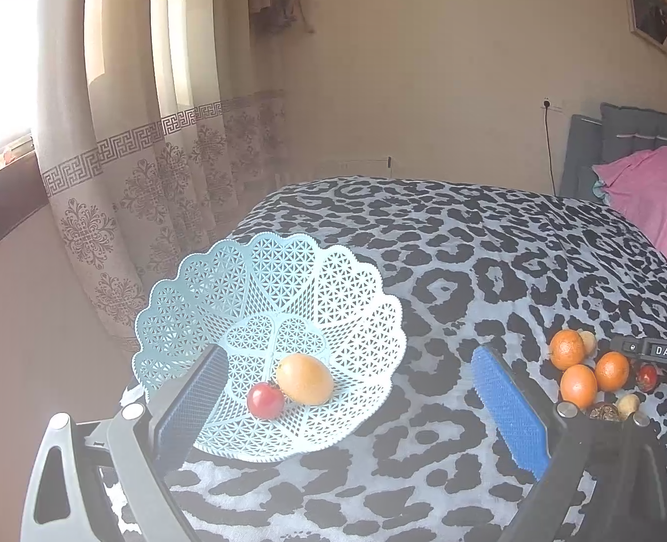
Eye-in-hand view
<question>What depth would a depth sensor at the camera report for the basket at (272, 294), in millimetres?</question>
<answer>306 mm</answer>
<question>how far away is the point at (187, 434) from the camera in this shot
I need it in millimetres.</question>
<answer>76 mm</answer>
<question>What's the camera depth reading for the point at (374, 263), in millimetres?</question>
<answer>360 mm</answer>
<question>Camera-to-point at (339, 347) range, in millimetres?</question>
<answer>266 mm</answer>
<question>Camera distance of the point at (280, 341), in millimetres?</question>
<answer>271 mm</answer>
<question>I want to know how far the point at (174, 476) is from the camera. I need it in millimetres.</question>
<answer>158 mm</answer>
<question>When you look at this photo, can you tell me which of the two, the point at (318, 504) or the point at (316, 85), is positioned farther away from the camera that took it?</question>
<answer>the point at (316, 85)</answer>
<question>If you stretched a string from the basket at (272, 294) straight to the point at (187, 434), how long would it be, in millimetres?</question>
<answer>232 mm</answer>
